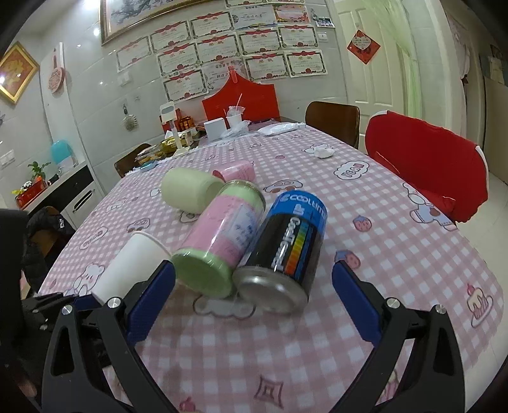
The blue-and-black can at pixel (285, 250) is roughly 2.2 in across.
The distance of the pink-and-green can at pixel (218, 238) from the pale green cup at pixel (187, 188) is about 5.7 in.
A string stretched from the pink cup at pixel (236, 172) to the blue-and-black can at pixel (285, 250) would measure 8.5 in.
